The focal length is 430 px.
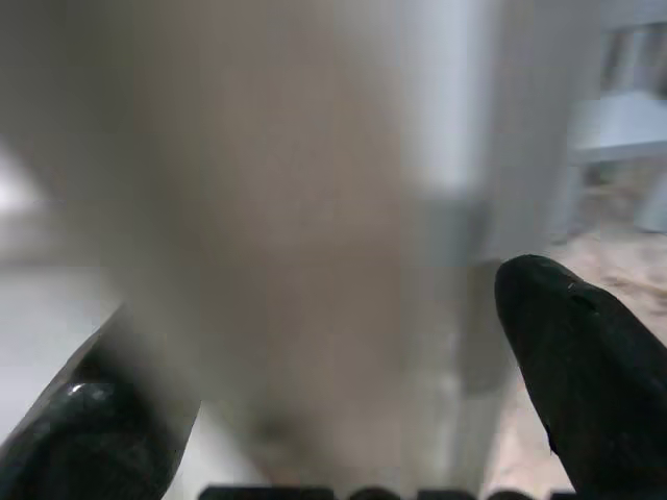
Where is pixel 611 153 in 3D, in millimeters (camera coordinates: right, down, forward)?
(550, -194, 852)

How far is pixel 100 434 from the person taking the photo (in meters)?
0.07

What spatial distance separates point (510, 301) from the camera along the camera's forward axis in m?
0.10

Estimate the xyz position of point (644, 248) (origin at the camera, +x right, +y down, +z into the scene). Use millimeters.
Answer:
(677, -3, 934)

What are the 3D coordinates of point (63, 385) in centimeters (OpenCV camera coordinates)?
(-4.4, 2.2, 6.8)

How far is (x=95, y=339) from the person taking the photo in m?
0.08

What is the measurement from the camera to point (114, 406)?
0.249 feet

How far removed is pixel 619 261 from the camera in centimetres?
92.4

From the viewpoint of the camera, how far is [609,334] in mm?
67

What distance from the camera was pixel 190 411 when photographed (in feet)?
0.28

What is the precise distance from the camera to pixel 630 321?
0.07 m

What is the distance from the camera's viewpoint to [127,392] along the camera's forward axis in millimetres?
78
